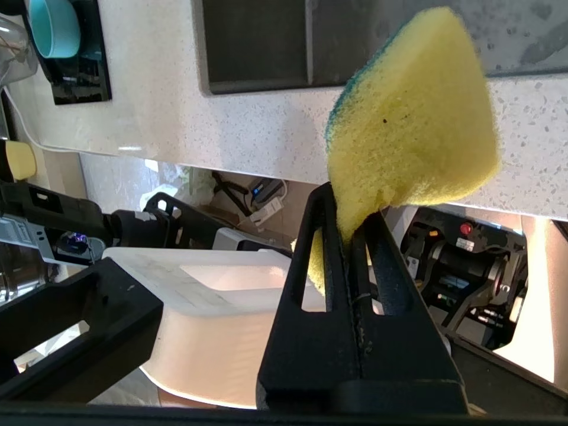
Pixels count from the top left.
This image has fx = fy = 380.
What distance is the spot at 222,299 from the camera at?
12.1 in.

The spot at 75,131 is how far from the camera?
36.2 in.

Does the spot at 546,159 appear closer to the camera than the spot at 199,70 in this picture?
Yes.

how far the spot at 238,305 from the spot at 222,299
0.5 in.

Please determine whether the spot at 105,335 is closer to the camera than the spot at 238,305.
Yes.

